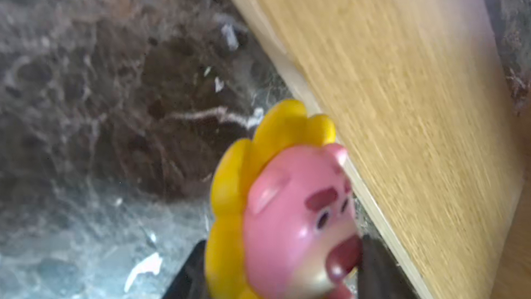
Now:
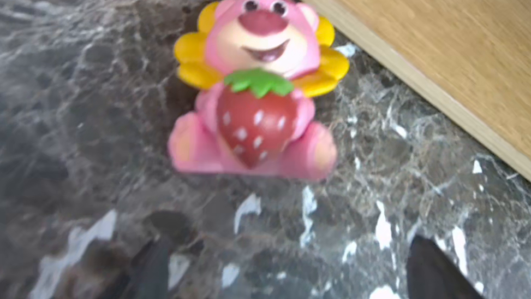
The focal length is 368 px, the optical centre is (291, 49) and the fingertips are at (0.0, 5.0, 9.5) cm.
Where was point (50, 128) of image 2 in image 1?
out of view
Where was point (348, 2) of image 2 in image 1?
[320, 92]
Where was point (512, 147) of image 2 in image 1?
[407, 255]
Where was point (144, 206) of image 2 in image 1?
[34, 253]
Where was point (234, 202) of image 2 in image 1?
[134, 259]
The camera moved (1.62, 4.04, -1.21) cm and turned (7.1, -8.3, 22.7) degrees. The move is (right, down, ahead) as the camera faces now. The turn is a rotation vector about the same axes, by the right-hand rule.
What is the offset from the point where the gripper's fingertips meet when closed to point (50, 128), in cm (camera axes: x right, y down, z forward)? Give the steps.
Match in image 1: out of view, so can't triangulate
Depth by eye ≈ 10.6 cm
Right of the camera ≈ -6.9 cm
Down from the camera ≈ 2.1 cm
Offset = (right, down, depth) - fingertips = (-6.9, 2.1, 10.6) - (0.0, 5.0, 9.5) = (-6.9, -2.9, 1.1) cm
Between the fingers? no
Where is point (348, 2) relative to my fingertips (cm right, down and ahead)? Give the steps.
Match in image 1: (320, 92)
Lens distortion: small
With the camera's turn undone = (320, 92) rotated by (-7.1, 8.3, -22.7) degrees = (399, 114)
Shift in y = 114 - 2 = 112 px
Pixels from centre = 114 - 49 = 65 px
Depth = (focal length * move down - pixels from centre * move ahead) / shift = (368 * 4.04 - 65 * (-1.21)) / 112 = (1486.72 - (-78.65)) / 112 = 1565.37 / 112 = 14.0 cm
Right of the camera = (x - centre x) * depth / focal length = (348 - 291) * 14.0 / 368 = 2.2 cm
Down from the camera = (y - centre y) * depth / focal length = (2 - 49) * 14.0 / 368 = -1.8 cm
Offset = (right, down, depth) - fingertips = (2.2, -1.8, 14.0) - (0.0, 5.0, 9.5) = (2.2, -6.8, 4.5) cm
Between the fingers? no
